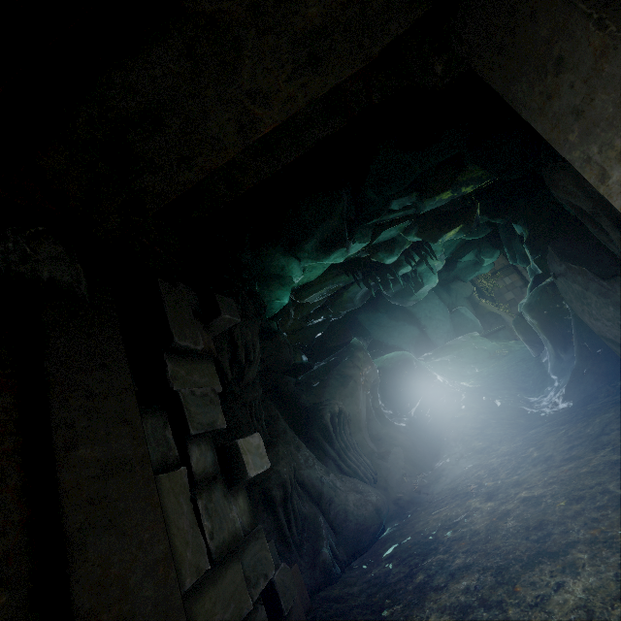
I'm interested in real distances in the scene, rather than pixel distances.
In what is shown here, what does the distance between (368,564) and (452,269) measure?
83.3ft

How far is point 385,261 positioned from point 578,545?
1488cm

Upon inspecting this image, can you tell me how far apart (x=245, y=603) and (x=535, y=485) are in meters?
4.16

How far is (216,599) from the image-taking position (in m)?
1.87

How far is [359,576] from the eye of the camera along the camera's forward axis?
4406mm

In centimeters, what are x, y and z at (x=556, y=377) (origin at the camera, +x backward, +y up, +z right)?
(-1011, -220, 801)

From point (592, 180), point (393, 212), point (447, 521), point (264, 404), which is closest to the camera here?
point (592, 180)

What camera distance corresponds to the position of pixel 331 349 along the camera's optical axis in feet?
35.0

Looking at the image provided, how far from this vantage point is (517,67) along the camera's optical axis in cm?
132

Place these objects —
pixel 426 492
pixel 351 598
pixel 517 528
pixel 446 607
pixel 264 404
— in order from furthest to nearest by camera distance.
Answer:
1. pixel 426 492
2. pixel 264 404
3. pixel 351 598
4. pixel 517 528
5. pixel 446 607

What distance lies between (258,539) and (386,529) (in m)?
4.79

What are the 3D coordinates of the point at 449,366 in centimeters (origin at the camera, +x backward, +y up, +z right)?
(-2020, -363, 906)

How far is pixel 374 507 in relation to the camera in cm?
568

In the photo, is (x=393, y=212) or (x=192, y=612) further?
(x=393, y=212)

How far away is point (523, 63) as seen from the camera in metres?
1.28

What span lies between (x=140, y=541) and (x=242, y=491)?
1.40 metres

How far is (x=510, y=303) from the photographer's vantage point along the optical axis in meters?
32.3

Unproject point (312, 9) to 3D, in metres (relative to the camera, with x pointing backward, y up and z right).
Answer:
(-1.27, 1.23, 0.01)

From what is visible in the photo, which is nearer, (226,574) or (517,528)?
(226,574)

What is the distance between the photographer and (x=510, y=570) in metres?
2.88

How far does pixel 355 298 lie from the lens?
23.0 m

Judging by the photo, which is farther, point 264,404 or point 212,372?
point 264,404

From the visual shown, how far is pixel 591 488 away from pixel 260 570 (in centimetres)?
368
